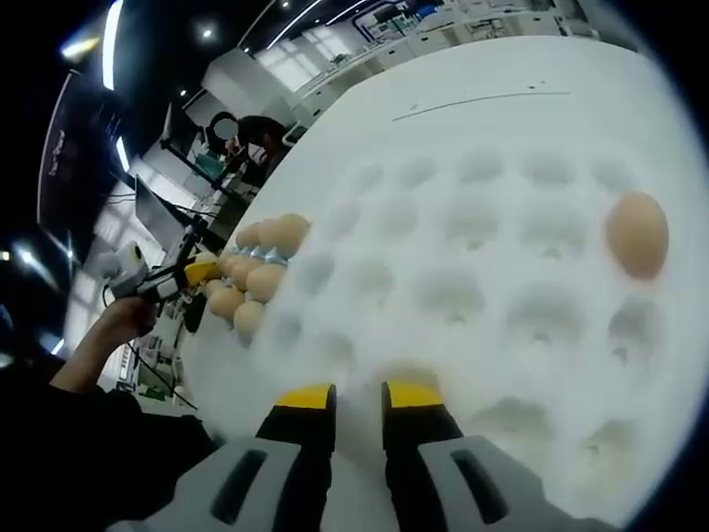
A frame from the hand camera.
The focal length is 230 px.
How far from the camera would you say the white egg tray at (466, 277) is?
11.0 centimeters.
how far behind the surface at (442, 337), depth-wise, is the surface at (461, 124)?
11.6 centimeters.
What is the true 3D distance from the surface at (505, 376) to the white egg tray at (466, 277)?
5.3 centimeters.
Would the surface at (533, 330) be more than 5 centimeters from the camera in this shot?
Yes.
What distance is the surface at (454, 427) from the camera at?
6.8 centimeters.
